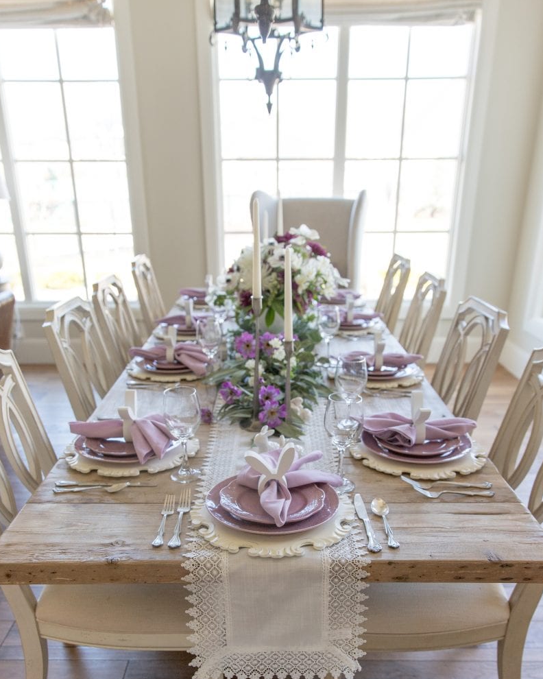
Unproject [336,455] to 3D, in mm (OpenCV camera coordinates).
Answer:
(150, 266, 1167)

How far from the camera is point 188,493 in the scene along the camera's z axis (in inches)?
40.6

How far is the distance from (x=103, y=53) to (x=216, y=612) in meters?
3.35

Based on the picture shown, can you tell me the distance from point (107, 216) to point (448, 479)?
3.05 m

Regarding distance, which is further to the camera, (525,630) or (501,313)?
(501,313)

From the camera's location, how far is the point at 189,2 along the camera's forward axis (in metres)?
2.98

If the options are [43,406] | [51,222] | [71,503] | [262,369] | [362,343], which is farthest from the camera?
[51,222]

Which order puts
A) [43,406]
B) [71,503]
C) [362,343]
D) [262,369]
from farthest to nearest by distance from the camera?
[43,406]
[362,343]
[262,369]
[71,503]

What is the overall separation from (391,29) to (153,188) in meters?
1.79

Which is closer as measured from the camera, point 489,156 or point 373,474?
point 373,474

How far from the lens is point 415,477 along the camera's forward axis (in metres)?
1.08

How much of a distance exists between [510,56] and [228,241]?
6.78 ft

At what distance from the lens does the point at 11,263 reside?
3562 millimetres

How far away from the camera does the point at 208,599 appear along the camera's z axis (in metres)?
0.87

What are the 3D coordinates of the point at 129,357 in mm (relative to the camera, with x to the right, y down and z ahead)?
(-589, 75, 2115)

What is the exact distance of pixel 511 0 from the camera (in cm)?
295

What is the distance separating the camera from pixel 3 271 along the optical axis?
3571 millimetres

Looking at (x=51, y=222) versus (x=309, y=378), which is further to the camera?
(x=51, y=222)

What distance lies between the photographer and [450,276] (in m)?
3.50

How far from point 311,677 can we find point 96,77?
3438mm

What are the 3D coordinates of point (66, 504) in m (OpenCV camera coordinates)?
(-0.40, 0.32, 1.00)

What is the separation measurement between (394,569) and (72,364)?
1.16 metres

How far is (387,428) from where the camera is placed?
119cm
